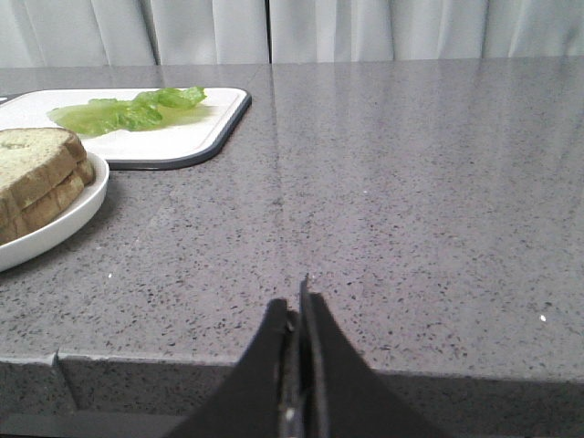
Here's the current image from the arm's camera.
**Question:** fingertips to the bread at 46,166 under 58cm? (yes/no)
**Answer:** Yes

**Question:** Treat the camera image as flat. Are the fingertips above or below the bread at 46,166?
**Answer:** Below

